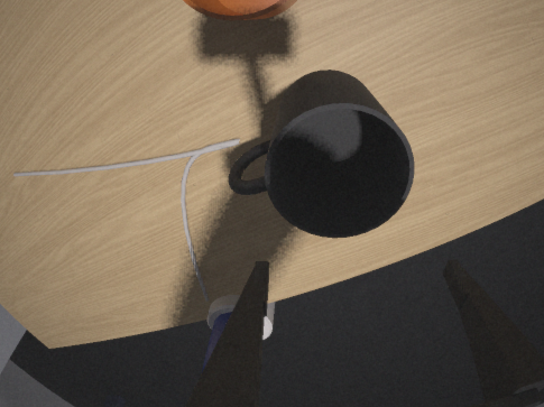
The mug at (x=331, y=158) and point (x=25, y=279) sit about 56.3 centimeters from each other.
Point (x=283, y=401) and point (x=143, y=122) sit about 249.3 centimeters from each other.
Relative to the camera, point (x=326, y=352) sits at a depth of 172.4 centimeters.
The depth of the mug at (x=331, y=158) is 28.8 centimeters.
distance from point (x=304, y=56) to point (x=296, y=16) is roughly 3.5 centimeters
In the comparison between point (x=143, y=122) and point (x=304, y=56), the closer to the camera is point (x=304, y=56).
